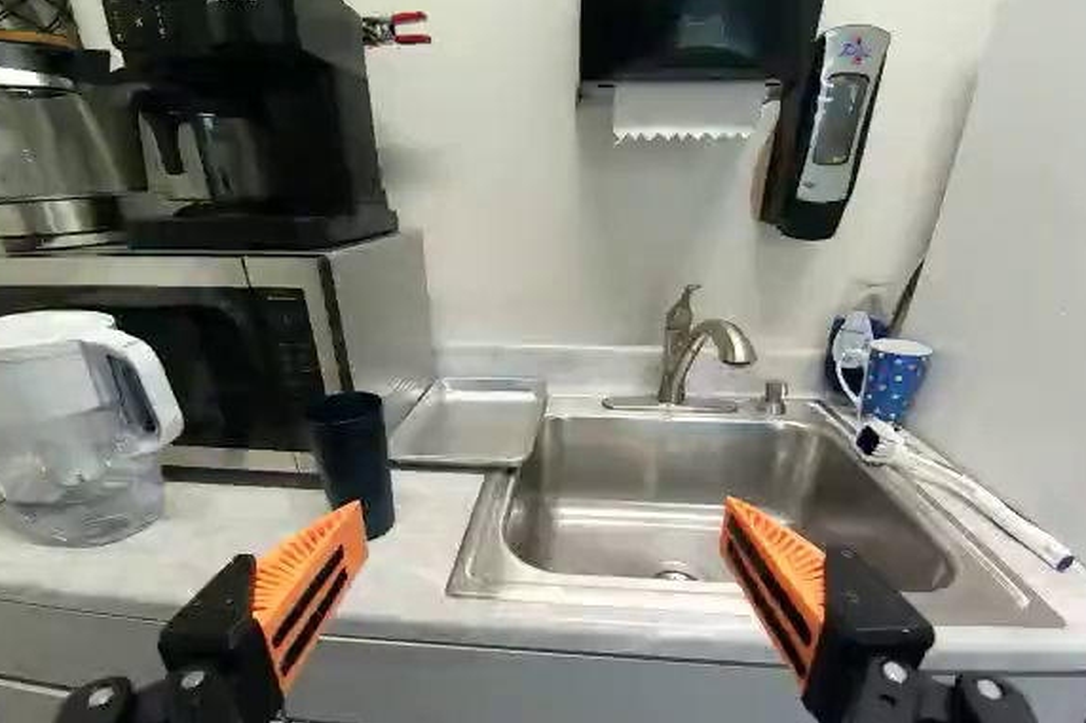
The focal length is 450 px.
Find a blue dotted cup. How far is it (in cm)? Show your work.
Pixel: (895, 372)
Endpoints: (867, 368), (916, 392)
Apparent size = √((916 − 867)² + (392 − 368)²) = 55 px
Real size ≈ 8.9 cm
Depth = focal length × real size / apparent size = 450 × 8.9 / 55 = 72.8 cm
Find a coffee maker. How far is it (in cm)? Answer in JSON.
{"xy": [238, 38], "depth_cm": 47.0}
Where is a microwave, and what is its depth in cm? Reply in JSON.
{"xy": [259, 334], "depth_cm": 55.3}
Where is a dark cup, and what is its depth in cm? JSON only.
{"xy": [346, 429], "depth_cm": 48.8}
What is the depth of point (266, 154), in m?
0.618
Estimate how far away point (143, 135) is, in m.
0.517
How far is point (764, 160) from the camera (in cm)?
79.7
